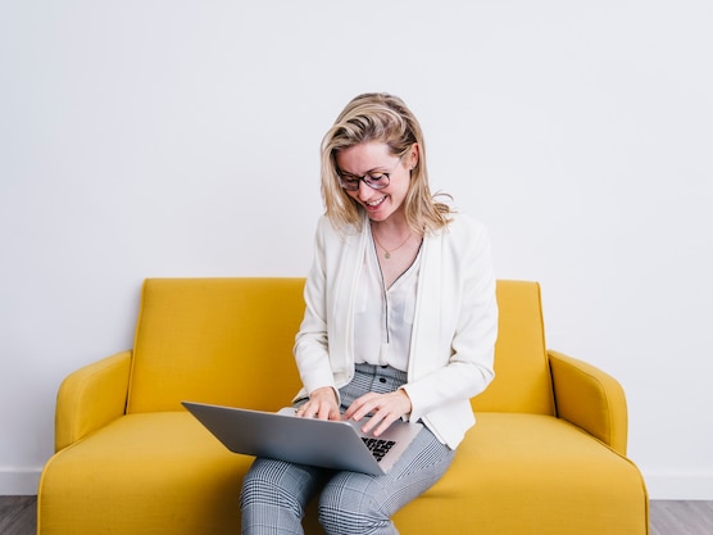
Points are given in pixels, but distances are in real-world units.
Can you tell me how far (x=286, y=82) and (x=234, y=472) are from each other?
4.38 ft

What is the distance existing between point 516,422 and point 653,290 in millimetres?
819

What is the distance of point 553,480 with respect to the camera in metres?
1.44

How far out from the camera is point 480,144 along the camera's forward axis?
2175mm

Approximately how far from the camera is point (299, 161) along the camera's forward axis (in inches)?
85.4

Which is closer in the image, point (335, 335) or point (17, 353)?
point (335, 335)

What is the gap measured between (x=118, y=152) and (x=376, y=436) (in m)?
1.45

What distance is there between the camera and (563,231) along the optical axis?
7.20 ft

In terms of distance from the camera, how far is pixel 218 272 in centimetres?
220

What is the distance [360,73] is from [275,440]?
55.5 inches

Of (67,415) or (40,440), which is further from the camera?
(40,440)

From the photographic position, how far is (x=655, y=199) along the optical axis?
220 cm

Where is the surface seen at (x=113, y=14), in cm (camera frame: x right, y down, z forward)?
(-85, -88, 213)

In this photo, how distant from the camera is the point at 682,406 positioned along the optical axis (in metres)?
2.24

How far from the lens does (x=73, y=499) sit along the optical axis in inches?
56.7

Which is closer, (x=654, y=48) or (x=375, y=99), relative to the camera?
(x=375, y=99)

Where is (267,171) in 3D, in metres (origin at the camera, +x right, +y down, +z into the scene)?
(-0.32, -0.34, 2.17)

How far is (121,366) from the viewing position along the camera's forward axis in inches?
75.9

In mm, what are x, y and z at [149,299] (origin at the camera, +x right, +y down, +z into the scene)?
(-706, 109, 2081)

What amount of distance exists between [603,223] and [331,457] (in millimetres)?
1462

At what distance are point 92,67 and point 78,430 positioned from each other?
126cm
